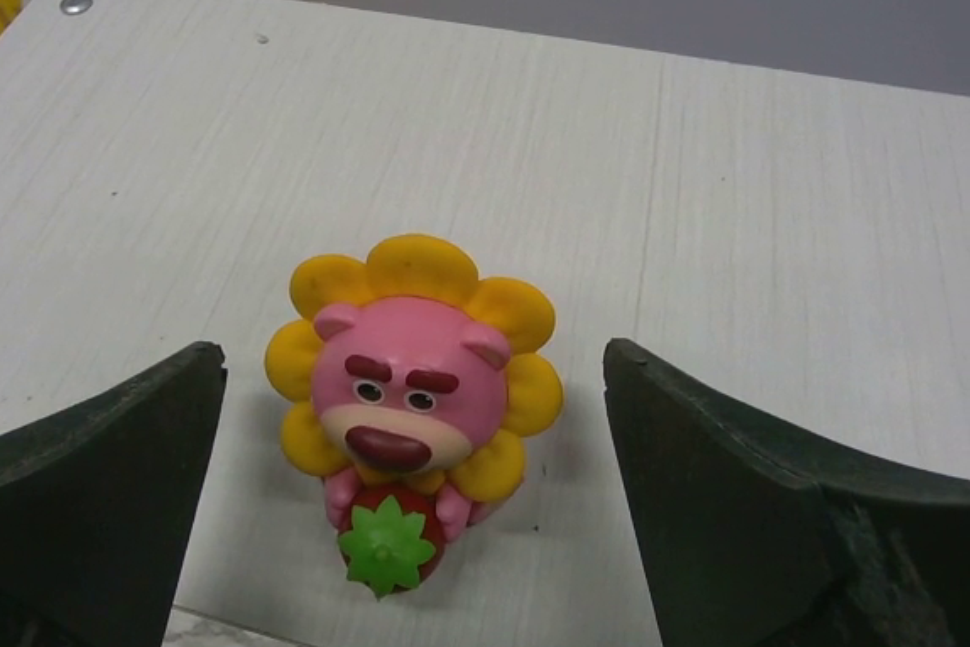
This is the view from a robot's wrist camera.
The strawberry has a width of 1.9 centimetres.
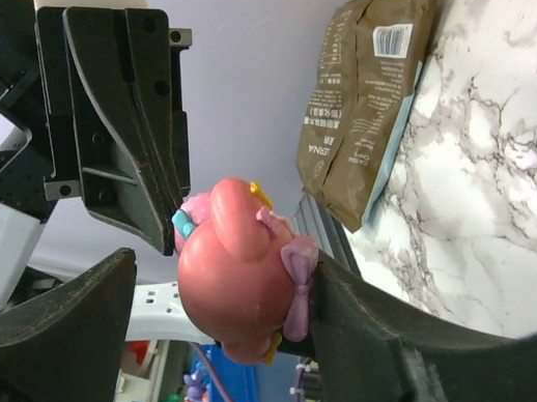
The pink toy seen at <245, 281> has a width of 3.9 centimetres.
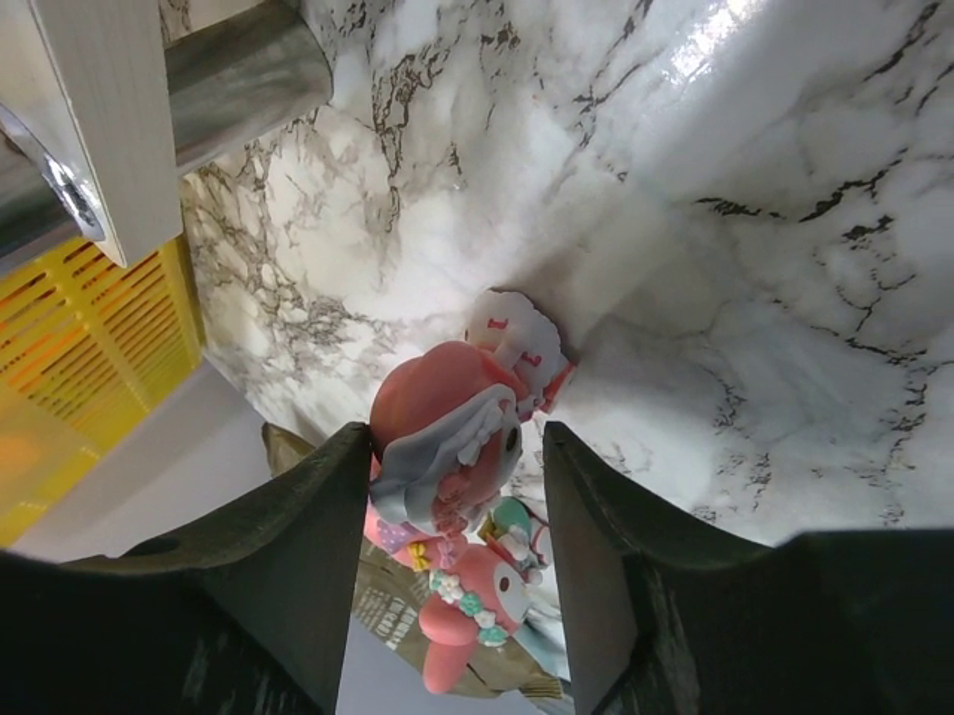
The pink figurine seen at <452, 405> has a width of 3.6 centimetres.
